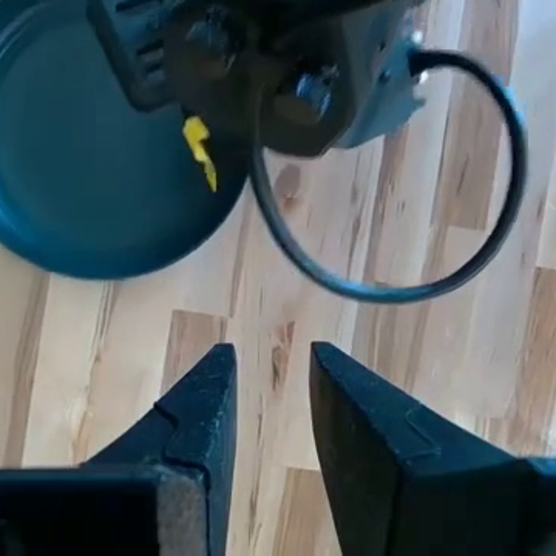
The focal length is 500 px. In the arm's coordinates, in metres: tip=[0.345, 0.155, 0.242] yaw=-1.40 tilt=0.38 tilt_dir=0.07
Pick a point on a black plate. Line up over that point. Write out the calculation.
Black plate: at (81, 178)
Spot straight below the gripper: (228, 310)
Error right in the picture ~ -0.102 m
Error up in the picture ~ 0.091 m
Picture right, in the arm's axes = (cos(yaw), sin(yaw)) = (cos(-1.40), sin(-1.40)) = (0.170, -0.985)
Picture up, in the arm's axes = (-sin(yaw), cos(yaw)) = (0.985, 0.170)
Move = error right * picture right + error up * picture up = -0.102 * (0.170, -0.985) + 0.091 * (0.985, 0.170) = (0.072, 0.116) m
Target = tip + move = (0.345, 0.155) + (0.072, 0.116) = (0.417, 0.271) m
Length of the move = sqrt(0.072**2 + 0.116**2) = 0.137 m
Lined up before the move (within 0.02 m)? 0.137 >= 0.02, so no
